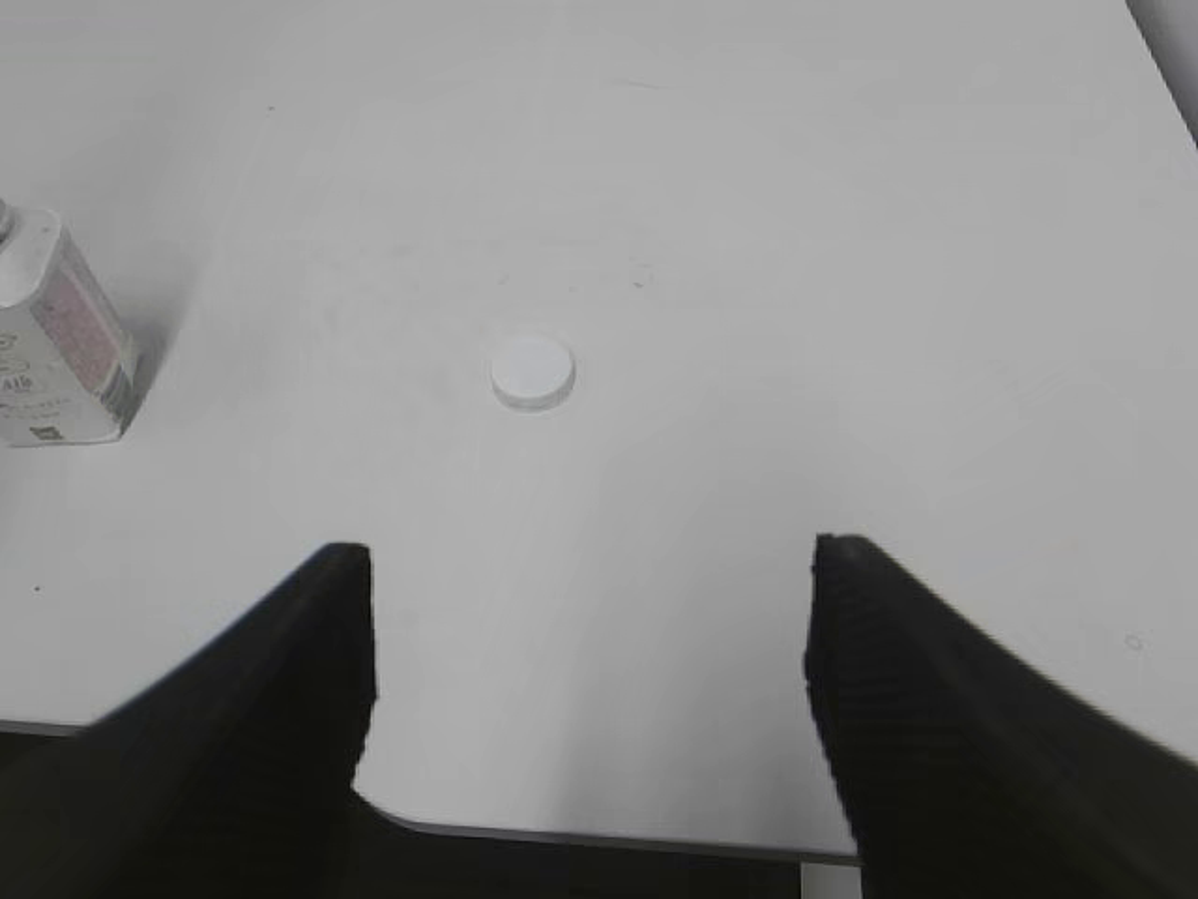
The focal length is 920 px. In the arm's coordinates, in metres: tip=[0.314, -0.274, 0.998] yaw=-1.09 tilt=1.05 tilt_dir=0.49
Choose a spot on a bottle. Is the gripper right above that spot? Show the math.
Bottle: at (68, 356)
Where the gripper would land: (600, 896)
Gap right in the picture ≈ -0.210 m
Gap up in the picture ≈ 0.192 m
Picture right, in the arm's axes = (cos(yaw), sin(yaw)) = (cos(-1.09), sin(-1.09)) = (0.462, -0.887)
Picture up, in the arm's axes = (-sin(yaw), cos(yaw)) = (0.887, 0.462)
Move = gap right · picture right + gap up · picture up = -0.210 · (0.462, -0.887) + 0.192 · (0.887, 0.462) = (0.073, 0.275) m
Target = tip + move = (0.314, -0.274) + (0.073, 0.275) = (0.387, 0.001) m
Distance to move = √(0.073² + 0.275²) = 0.285 m
Lined up (within 0.02 m)? 0.285 ≥ 0.02, so no
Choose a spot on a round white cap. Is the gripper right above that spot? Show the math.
Round white cap: at (530, 366)
Where the gripper would land: (600, 896)
Gap right in the picture ≈ -0.028 m
Gap up in the picture ≈ 0.223 m
Picture right, in the arm's axes = (cos(yaw), sin(yaw)) = (cos(-1.09), sin(-1.09)) = (0.462, -0.887)
Picture up, in the arm's axes = (-sin(yaw), cos(yaw)) = (0.887, 0.462)
Move = gap right · picture right + gap up · picture up = -0.028 · (0.462, -0.887) + 0.223 · (0.887, 0.462) = (0.185, 0.128) m
Target = tip + move = (0.314, -0.274) + (0.185, 0.128) = (0.499, -0.146) m
Distance to move = √(0.185² + 0.128²) = 0.225 m
Lined up (within 0.02 m)? 0.225 ≥ 0.02, so no
